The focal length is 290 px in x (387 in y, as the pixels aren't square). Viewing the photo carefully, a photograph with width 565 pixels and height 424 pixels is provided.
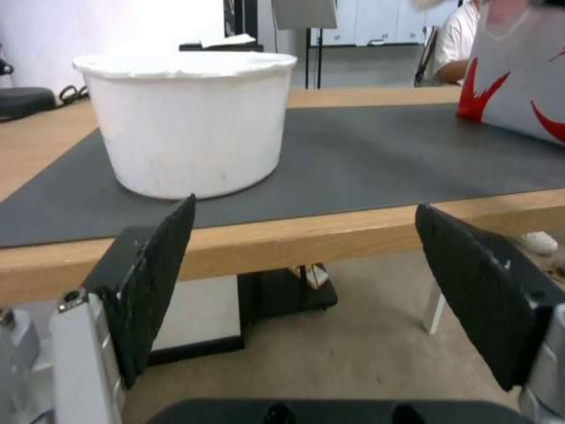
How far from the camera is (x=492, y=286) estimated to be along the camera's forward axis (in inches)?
3.32

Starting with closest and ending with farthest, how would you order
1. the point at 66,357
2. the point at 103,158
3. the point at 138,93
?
the point at 66,357, the point at 138,93, the point at 103,158

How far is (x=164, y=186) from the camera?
0.916ft

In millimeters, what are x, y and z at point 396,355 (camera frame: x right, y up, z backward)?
(455, -436, -1139)

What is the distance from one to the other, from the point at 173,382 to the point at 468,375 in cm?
111.7

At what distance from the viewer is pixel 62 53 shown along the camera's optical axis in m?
0.720

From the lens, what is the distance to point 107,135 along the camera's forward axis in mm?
268

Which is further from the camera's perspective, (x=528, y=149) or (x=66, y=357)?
(x=528, y=149)

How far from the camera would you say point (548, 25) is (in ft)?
1.240

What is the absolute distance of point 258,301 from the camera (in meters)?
1.268

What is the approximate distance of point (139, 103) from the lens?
0.787ft

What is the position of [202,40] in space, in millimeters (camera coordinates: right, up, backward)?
(-226, 357, -786)

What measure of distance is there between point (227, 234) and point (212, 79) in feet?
0.336

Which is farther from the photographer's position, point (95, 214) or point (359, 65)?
point (359, 65)

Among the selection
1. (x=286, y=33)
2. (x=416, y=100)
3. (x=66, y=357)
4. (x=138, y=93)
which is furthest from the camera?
(x=286, y=33)

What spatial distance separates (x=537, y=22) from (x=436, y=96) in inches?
15.17

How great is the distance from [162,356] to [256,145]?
1.023 m

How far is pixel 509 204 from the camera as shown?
0.299 metres

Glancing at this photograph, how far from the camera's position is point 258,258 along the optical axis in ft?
0.862

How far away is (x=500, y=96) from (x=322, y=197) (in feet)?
1.257

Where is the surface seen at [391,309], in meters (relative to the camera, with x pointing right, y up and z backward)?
(0.501, -0.342, -1.325)

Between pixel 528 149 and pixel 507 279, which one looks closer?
pixel 507 279

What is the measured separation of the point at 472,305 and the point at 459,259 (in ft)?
0.041
